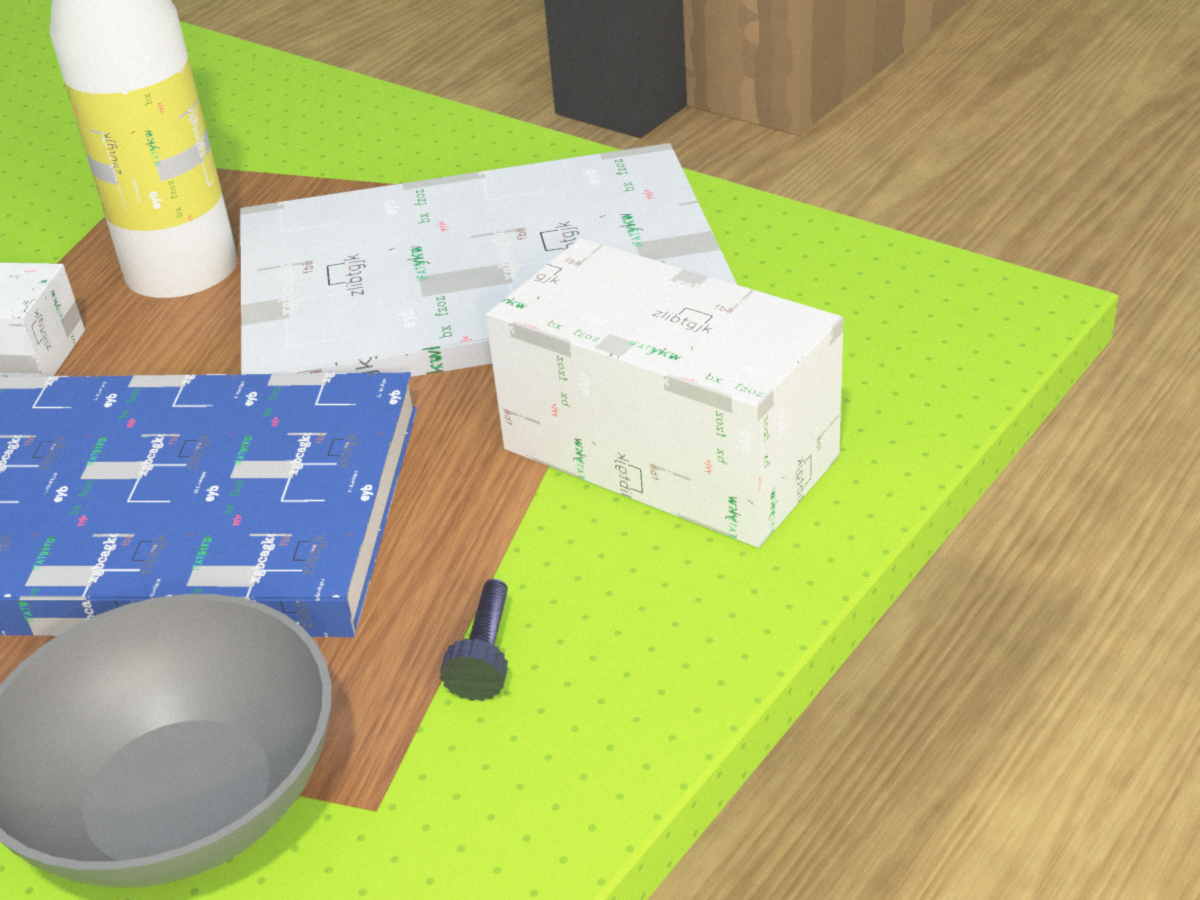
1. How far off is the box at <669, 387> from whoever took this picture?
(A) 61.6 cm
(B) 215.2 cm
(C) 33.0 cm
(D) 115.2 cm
A
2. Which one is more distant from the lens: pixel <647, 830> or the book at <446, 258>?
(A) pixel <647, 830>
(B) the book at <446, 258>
B
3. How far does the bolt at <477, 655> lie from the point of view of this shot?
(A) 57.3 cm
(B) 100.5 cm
A
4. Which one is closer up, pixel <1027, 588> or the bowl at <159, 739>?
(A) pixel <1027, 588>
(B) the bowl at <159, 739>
B
